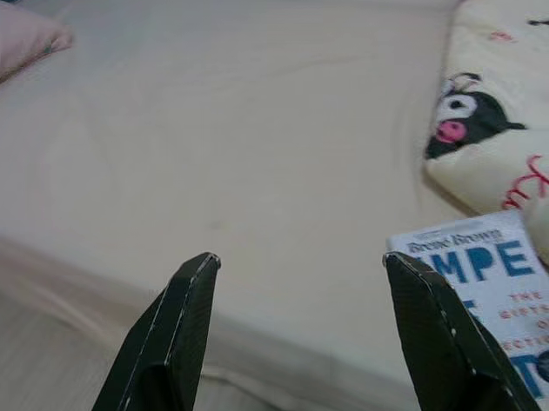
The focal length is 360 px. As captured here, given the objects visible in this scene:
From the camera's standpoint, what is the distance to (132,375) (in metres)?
0.064

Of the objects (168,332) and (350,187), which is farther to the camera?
(350,187)

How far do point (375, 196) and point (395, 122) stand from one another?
18.4 cm

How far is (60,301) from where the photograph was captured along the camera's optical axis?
60.7cm

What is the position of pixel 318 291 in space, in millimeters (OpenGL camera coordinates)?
(52, -103, -421)

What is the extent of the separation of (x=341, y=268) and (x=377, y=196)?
5.19 inches

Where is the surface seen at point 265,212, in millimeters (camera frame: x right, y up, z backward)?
(-12, -10, -501)

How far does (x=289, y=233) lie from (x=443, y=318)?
40.0 cm

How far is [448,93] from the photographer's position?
54.9cm

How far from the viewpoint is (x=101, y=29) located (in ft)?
3.010

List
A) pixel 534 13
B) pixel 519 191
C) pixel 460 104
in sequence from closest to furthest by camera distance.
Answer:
pixel 519 191 → pixel 460 104 → pixel 534 13

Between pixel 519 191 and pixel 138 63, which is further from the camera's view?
pixel 138 63

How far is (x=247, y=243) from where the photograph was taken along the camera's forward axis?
0.470 m

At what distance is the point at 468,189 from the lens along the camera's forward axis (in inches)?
17.13

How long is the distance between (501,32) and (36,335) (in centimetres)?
123.1

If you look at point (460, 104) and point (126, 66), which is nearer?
point (460, 104)

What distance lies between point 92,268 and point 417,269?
47.7 centimetres

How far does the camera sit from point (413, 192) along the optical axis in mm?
506

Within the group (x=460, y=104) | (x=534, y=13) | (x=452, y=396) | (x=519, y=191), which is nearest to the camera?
(x=452, y=396)

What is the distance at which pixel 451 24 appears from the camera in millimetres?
759

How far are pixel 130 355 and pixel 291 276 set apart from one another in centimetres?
37.4

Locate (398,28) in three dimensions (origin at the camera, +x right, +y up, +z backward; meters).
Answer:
(0.300, 0.431, -0.854)

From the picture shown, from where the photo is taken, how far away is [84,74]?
0.797m
